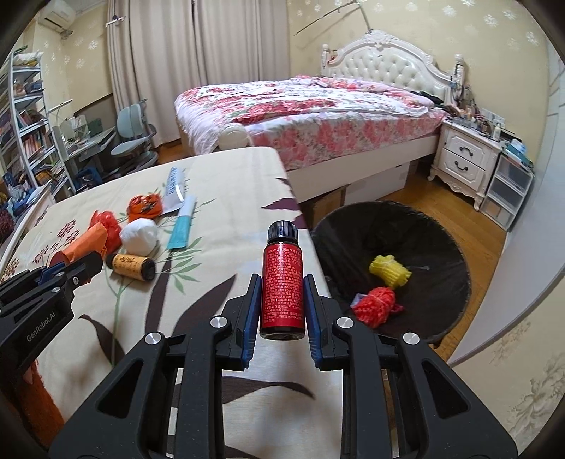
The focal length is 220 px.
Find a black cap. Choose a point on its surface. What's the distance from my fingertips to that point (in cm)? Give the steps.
Where the fingertips would meet: pixel (285, 288), depth ≈ 12.9 cm
Black cap: pixel (282, 232), depth ≈ 13.5 cm
Forward = object depth - fingertip depth = 13.5 - 12.9 = 0.6 cm
Right of the fingertips ≈ -0.2 cm
Down from the fingertips ≈ -3.4 cm
Straight-line distance = √(forward² + right² + down²) = √(0.6² + (-0.2)² + (-3.4)²) = 3.5 cm
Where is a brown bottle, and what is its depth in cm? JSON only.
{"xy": [131, 266], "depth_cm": 17.7}
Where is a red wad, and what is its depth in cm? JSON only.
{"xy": [376, 301], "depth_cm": 30.4}
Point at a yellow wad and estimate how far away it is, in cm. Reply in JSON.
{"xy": [388, 270], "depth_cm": 35.7}
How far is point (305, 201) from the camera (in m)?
1.044
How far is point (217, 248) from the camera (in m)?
0.223
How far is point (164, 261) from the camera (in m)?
0.209
